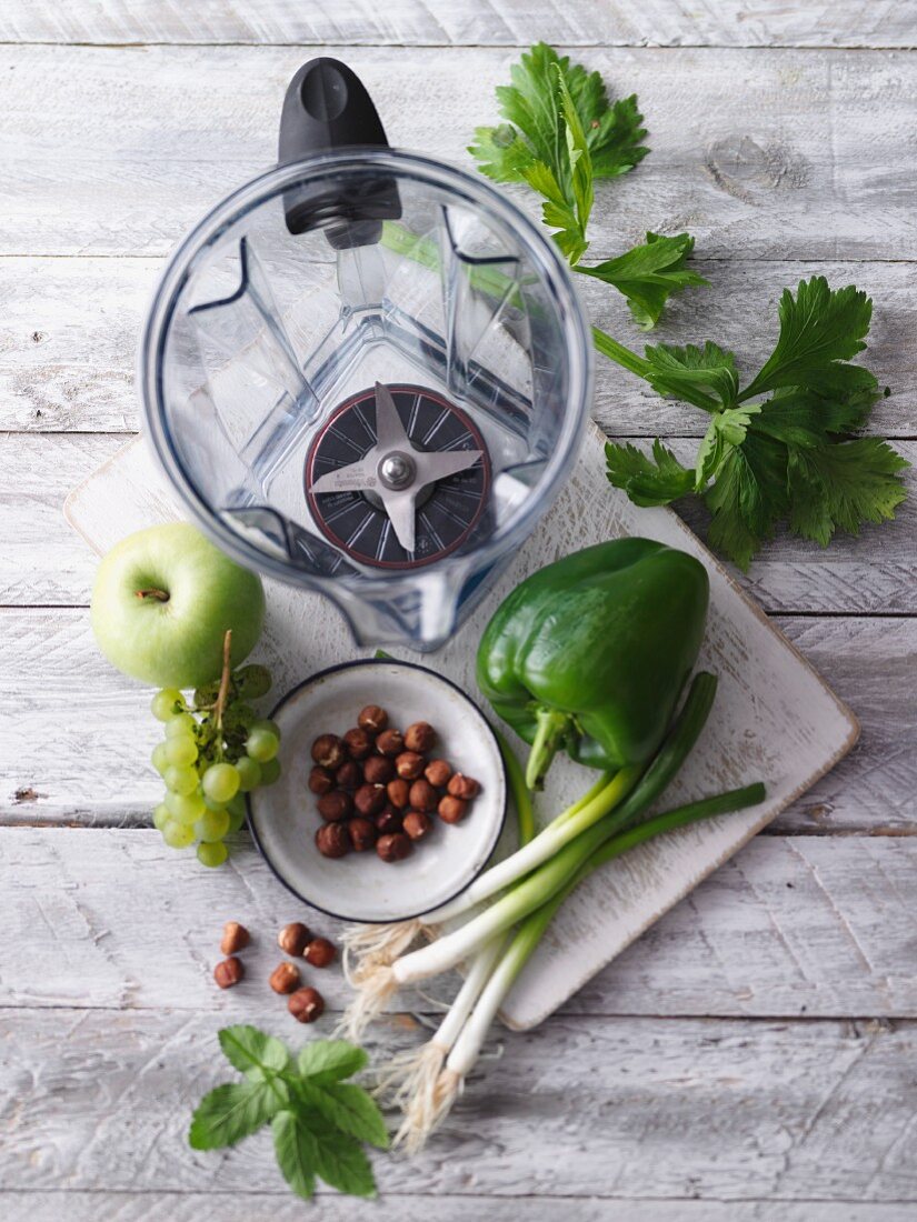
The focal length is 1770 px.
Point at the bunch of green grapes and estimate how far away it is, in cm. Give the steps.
Location: (211, 761)
Edge pixels: (202, 864), (243, 667)
Size in pixels = √((243 − 202)² + (864 − 667)²) = 201 px
Actual size ≈ 8.3 cm
Distance from the camera = focal length × actual size / size in pixels = 1770 × 8.3 / 201 = 73.1 cm
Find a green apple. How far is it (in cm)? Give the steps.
Location: (173, 607)
Edge pixels: (93, 588), (260, 627)
Size in pixels = √((260 − 93)² + (627 − 588)²) = 171 px
Actual size ≈ 7.0 cm
Distance from the camera = focal length × actual size / size in pixels = 1770 × 7.0 / 171 = 72.5 cm
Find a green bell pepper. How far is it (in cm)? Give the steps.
Location: (597, 651)
Edge pixels: (526, 779), (683, 551)
Size in pixels = √((683 − 526)² + (779 − 551)²) = 277 px
Actual size ≈ 11.2 cm
Distance from the camera = focal length × actual size / size in pixels = 1770 × 11.2 / 277 = 71.6 cm
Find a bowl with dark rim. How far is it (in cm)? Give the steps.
Location: (365, 869)
Edge pixels: (355, 920), (404, 663)
Size in pixels = √((404 − 355)² + (920 − 663)²) = 262 px
Actual size ≈ 11.0 cm
Distance from the camera = focal length × actual size / size in pixels = 1770 × 11.0 / 262 = 74.3 cm
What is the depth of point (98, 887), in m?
0.766
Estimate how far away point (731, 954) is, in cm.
75.8
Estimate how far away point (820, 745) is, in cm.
75.5
